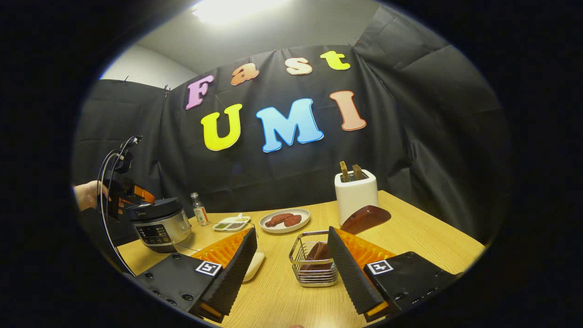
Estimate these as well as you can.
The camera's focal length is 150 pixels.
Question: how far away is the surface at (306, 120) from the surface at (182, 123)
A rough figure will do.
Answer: around 934mm

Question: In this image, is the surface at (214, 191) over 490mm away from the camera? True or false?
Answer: true

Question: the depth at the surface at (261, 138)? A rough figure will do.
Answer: around 828mm

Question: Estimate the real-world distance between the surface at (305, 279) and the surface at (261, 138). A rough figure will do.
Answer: around 783mm

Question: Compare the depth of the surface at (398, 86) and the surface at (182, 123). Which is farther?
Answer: the surface at (182, 123)

